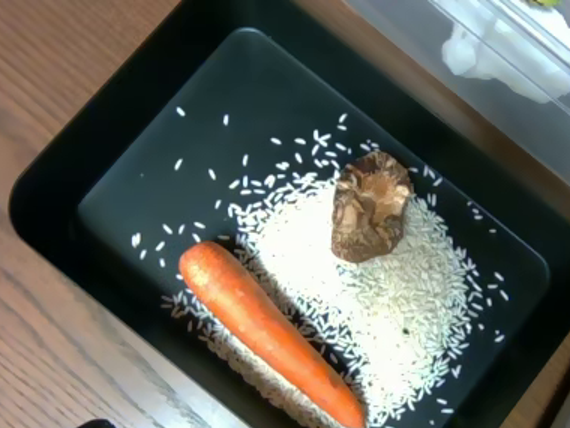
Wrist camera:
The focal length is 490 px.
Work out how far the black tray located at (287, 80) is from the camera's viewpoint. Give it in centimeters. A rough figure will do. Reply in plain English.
The black tray located at (287, 80) has a depth from the camera of 30 cm.

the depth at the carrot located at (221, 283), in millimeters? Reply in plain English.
The carrot located at (221, 283) has a depth from the camera of 253 mm.

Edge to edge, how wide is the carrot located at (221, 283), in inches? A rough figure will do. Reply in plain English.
The carrot located at (221, 283) is roughly 1 in across.

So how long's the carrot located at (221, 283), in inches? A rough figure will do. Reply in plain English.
Lengthwise, the carrot located at (221, 283) comes in at around 5 in.

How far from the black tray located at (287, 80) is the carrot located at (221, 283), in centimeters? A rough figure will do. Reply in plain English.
In the real scene, the carrot located at (221, 283) and the black tray located at (287, 80) are separated by 13 cm, point to point.

